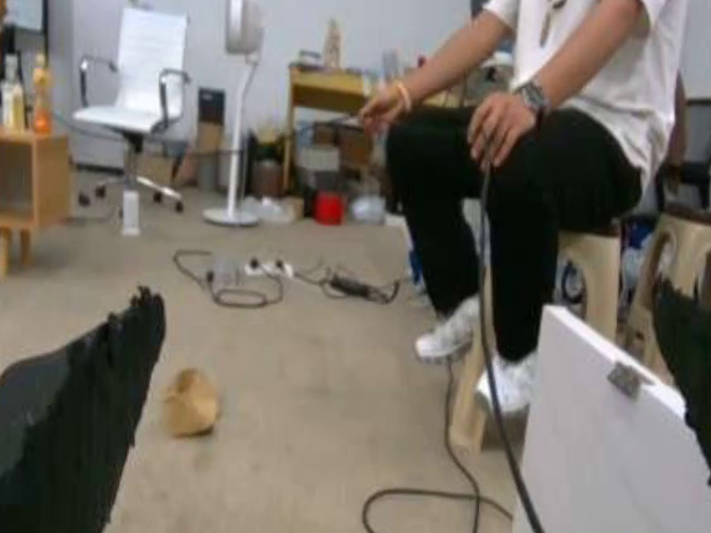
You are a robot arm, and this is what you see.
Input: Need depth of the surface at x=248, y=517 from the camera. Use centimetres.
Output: It's 108.8 cm away.
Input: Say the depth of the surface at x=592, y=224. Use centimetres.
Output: Depth: 133.3 cm.
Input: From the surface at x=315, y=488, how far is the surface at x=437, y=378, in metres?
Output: Close to 0.695 m.
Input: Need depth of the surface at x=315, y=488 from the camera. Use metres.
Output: It's 1.195 m away.
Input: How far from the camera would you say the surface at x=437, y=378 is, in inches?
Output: Somewhere near 71.0 in.
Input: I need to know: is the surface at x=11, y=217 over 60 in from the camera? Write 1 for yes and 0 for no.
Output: 1
